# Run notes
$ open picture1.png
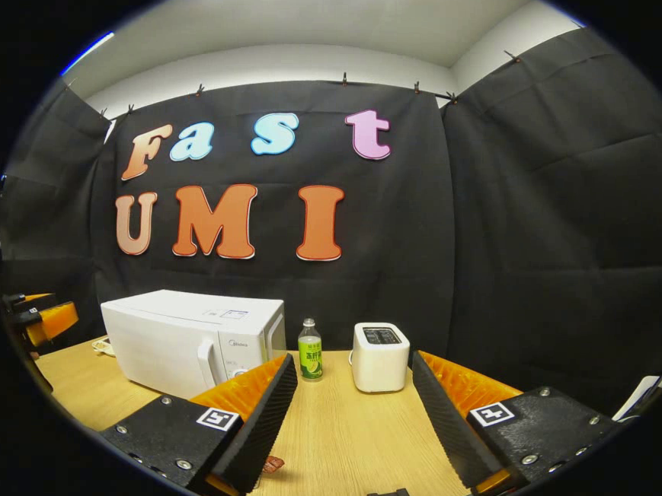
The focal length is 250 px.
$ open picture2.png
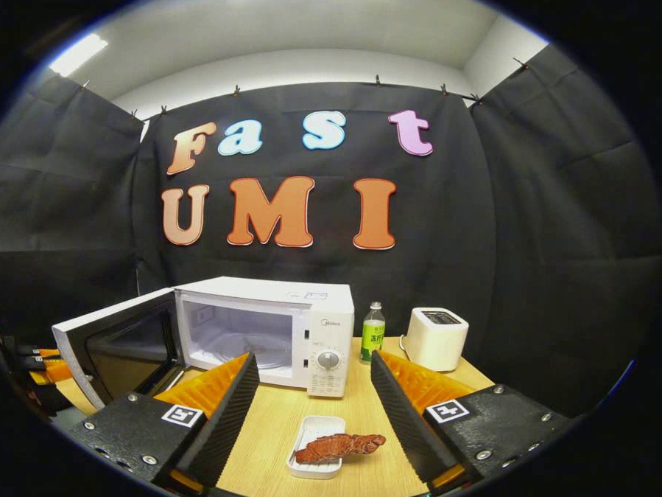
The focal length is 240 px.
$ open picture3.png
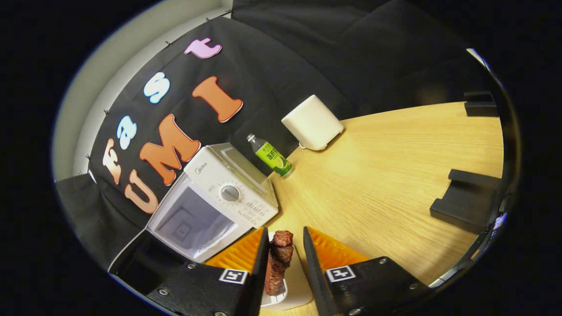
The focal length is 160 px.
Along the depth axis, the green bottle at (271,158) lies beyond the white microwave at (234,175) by 7.8 in.
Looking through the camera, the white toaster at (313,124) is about 16.6 in away.
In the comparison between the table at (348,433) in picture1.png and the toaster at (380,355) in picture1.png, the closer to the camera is the table.
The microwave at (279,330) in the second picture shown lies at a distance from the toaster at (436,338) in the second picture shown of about 17.9 in.
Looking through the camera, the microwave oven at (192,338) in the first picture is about 14.5 in away.
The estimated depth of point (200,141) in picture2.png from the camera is 36.1 in.
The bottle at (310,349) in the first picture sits 22.5 in from the camera.
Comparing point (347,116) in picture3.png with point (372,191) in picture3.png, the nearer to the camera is point (372,191) in picture3.png.
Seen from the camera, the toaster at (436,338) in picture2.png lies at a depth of 19.4 in.
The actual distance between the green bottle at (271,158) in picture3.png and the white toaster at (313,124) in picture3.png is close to 7.3 in.
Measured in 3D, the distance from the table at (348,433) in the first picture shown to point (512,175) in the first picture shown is 38.4 in.
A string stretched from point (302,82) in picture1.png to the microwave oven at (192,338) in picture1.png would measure 48.2 in.
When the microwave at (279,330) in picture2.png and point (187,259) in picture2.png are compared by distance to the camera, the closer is the microwave at (279,330) in picture2.png.
